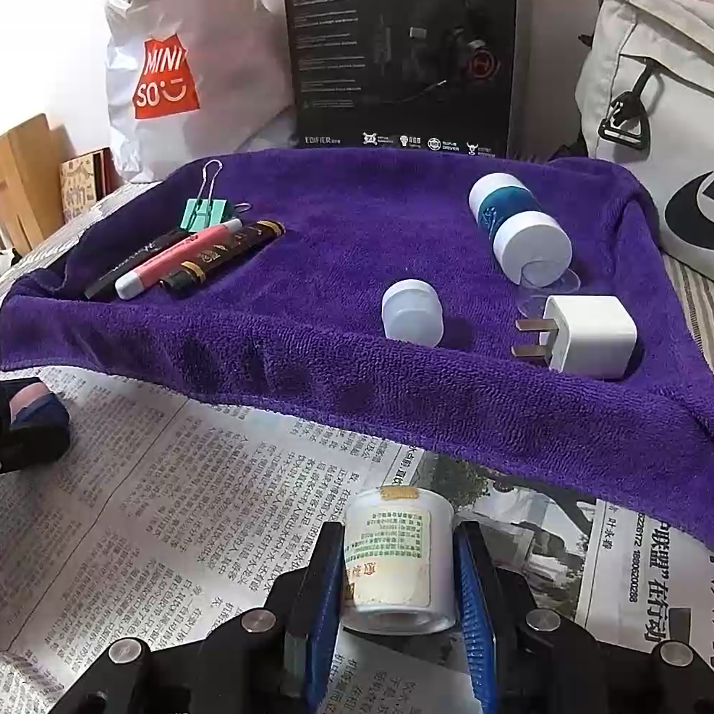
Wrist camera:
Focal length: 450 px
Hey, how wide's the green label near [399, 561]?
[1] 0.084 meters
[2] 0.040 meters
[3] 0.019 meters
[3] 0.019 meters
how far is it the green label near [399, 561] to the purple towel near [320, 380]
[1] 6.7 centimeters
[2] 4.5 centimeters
[1] 6.7 centimeters
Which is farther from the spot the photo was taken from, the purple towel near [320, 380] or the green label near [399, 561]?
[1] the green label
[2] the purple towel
[2] the purple towel
